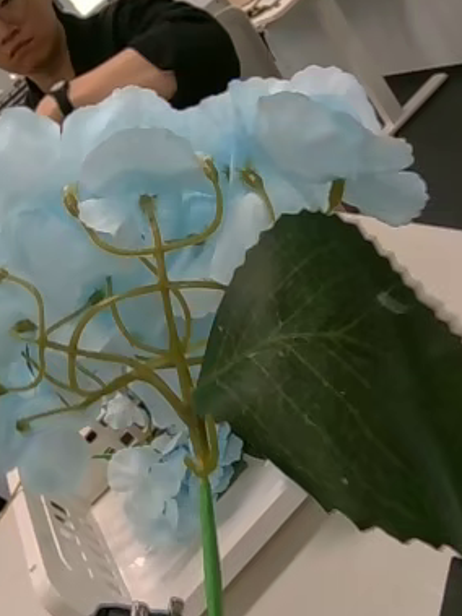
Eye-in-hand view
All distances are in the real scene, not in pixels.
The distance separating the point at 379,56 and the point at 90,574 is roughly 279.6 cm.
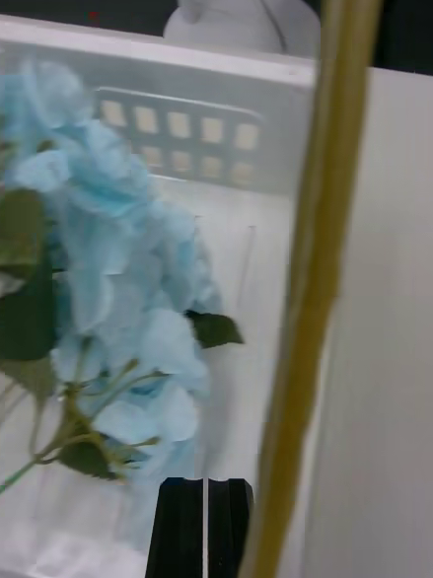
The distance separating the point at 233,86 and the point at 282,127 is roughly 4.7 cm.
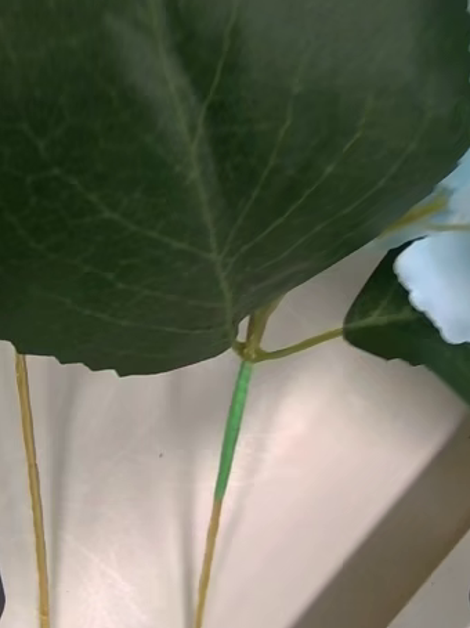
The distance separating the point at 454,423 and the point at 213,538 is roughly 9.0 cm.
